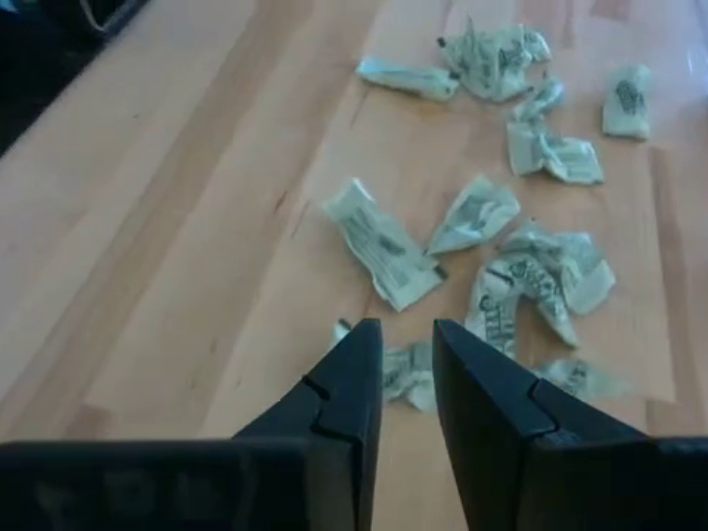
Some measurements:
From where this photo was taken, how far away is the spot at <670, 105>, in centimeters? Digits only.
28.9
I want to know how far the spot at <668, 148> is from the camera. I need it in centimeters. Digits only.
26.8
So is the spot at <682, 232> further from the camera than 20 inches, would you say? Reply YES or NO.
NO
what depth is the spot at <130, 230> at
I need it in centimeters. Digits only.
21.4
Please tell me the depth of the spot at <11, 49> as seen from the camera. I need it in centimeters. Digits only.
51.0
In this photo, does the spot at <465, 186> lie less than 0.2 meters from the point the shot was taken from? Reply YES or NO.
NO
